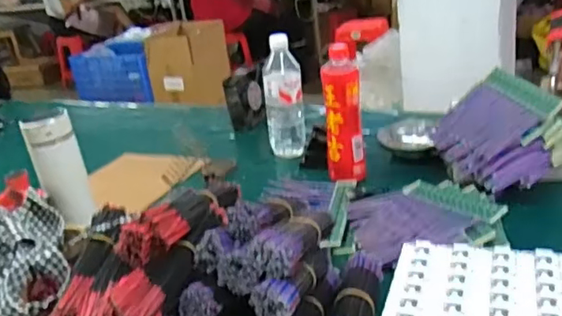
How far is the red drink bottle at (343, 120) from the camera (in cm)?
94.1
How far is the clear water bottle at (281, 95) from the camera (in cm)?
108.3
